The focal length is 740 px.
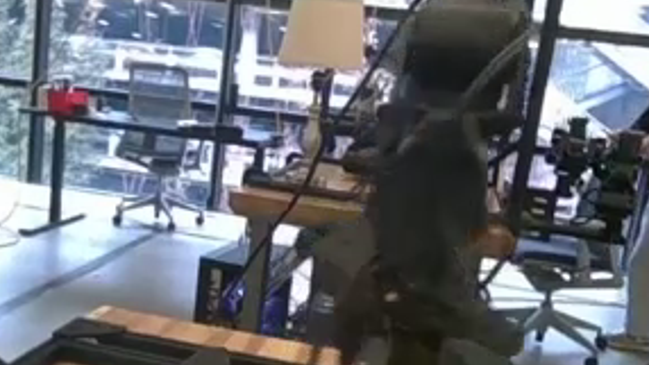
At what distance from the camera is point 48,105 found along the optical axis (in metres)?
4.693

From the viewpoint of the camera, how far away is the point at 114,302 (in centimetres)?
347.2

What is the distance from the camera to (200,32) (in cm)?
484.1

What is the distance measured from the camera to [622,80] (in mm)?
4168

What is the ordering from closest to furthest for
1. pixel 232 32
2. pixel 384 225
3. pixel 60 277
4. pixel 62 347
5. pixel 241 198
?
pixel 384 225 < pixel 62 347 < pixel 241 198 < pixel 60 277 < pixel 232 32

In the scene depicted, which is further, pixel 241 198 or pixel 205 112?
pixel 205 112

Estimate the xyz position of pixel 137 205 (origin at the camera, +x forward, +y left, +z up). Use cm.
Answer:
(493.1, 127.7, -15.6)

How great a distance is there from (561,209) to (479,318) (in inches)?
78.69

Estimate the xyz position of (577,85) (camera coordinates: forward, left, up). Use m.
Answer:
(4.225, -1.392, 0.532)

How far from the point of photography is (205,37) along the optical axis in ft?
15.877

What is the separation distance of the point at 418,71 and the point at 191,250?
13.716ft

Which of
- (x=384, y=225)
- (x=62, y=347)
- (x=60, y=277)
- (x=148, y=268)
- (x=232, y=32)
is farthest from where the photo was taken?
(x=232, y=32)

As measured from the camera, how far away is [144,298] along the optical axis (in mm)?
3608

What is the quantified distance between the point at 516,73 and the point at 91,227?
15.169ft

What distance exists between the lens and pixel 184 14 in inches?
190.81

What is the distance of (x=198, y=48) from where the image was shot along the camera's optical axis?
4.853 m

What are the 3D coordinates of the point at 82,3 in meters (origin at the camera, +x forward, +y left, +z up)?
(4.942, 1.629, 1.199)

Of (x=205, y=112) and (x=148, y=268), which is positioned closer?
(x=148, y=268)

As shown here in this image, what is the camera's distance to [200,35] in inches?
190.66

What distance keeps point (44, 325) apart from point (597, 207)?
2.261 metres

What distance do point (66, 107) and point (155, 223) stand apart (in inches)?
37.45

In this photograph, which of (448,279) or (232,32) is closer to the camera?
(448,279)

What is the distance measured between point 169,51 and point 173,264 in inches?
59.60
